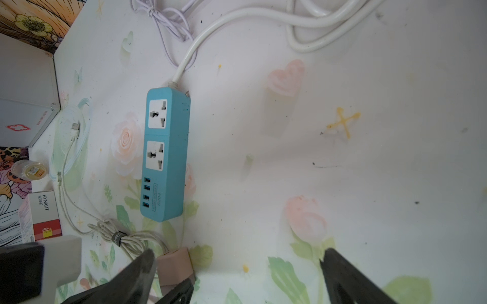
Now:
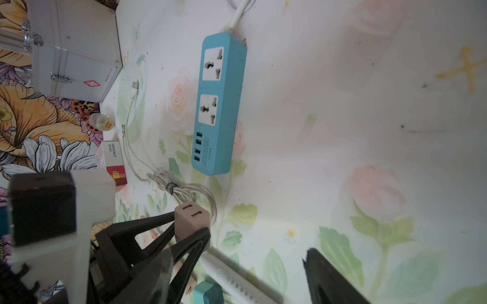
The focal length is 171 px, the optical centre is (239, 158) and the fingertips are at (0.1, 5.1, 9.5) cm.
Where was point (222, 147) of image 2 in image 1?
[172, 191]
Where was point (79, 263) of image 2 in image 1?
out of view
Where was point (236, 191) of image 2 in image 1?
[190, 234]
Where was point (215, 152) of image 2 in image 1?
[165, 197]
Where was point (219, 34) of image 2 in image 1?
[162, 88]
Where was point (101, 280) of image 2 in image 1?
out of view
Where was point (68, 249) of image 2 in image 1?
out of view
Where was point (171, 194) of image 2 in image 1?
[119, 245]
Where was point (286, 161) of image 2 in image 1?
[233, 198]
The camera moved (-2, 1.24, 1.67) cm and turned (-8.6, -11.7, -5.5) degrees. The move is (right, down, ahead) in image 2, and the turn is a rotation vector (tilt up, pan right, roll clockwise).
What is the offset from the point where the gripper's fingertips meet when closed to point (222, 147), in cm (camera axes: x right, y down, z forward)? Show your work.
Same point in image 1: (172, 191)
Lens distortion: small
Without the rotation = (172, 191) rotated by (8.6, 11.7, 5.5) degrees = (209, 159)
Parallax in x = 209 − 222 = -13 px
Pixels from centre = 209 − 239 = -30 px
Depth = (focal length × move right − pixels from centre × move ahead) / parallax = (171 × (-2) − (-30) × 1.67) / (-13) = (-342 − (-50.1)) / (-13) = -291.9 / (-13) = 22.5 cm
Right of the camera = (x − centre x) × depth / focal length = (222 − 239) × 22.5 / 171 = -2.2 cm
Down from the camera = (y − centre y) × depth / focal length = (147 − 158) × 22.5 / 171 = -1.4 cm
From the fingertips = (right, down, depth) − fingertips = (-2.2, -1.4, 22.5) − (0.1, 5.1, 9.5) = (-2.3, -6.5, 13.0) cm
If I closed now, would that point be between the fingertips? no
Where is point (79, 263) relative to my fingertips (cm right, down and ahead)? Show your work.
Same point in image 1: out of view, so can't triangulate
Estimated depth ≈ 11.4 cm
Right of the camera ≈ -10.7 cm
Down from the camera ≈ 6.5 cm
From the fingertips = (right, down, depth) − fingertips = (-10.7, 6.5, 11.4) − (0.1, 5.1, 9.5) = (-10.8, 1.4, 1.9) cm
If I closed now, would that point be between the fingertips? no
